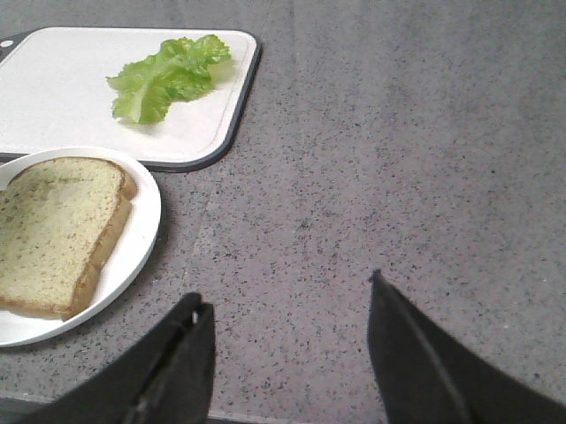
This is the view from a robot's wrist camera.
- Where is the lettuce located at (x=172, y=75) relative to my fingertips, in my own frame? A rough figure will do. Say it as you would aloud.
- Left twelve centimetres, up three centimetres, forward thirty-seven centimetres.
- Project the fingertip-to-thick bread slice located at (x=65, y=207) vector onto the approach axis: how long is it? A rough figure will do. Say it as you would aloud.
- Twenty-one centimetres.
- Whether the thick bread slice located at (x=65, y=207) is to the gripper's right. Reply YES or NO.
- NO.
